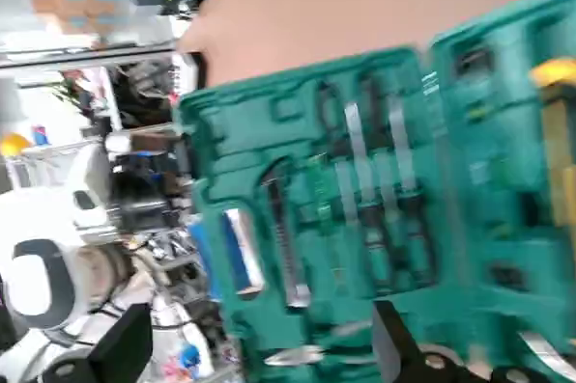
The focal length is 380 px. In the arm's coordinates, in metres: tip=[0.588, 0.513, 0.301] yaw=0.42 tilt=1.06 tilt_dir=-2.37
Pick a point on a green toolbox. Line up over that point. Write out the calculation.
Green toolbox: pixel (386, 176)
Where the gripper would land: (560, 175)
Error right in the picture ≈ -0.108 m
Error up in the picture ≈ -0.027 m
Picture right, in the arm's axes = (cos(yaw), sin(yaw)) = (cos(0.42), sin(0.42)) = (0.913, 0.408)
Picture up, in the arm's axes = (-sin(yaw), cos(yaw)) = (-0.408, 0.913)
Move = error right × picture right + error up × picture up = -0.108 × (0.913, 0.408) + (-0.027) × (-0.408, 0.913) = (-0.088, -0.069) m
Goal = tip + move = (0.588, 0.513) + (-0.088, -0.069) = (0.500, 0.444) m
Length of the move = √((-0.088)² + (-0.069)²) = 0.112 m
Already lined up (within 0.02 m)? 0.112 ≥ 0.02, so no
